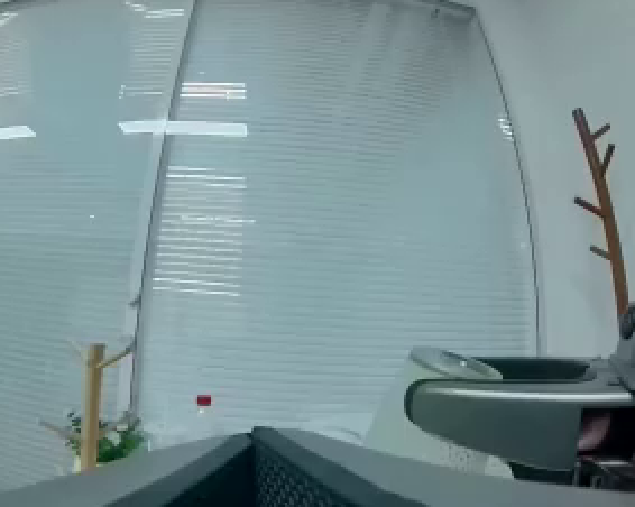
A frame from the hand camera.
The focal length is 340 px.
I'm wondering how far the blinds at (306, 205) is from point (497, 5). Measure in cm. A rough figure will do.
That's roughly 127cm.
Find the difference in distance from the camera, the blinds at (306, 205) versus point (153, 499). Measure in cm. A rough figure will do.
Close to 81cm.
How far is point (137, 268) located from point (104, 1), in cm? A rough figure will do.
That's roughly 106cm.
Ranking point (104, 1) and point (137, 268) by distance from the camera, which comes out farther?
The more distant is point (104, 1).
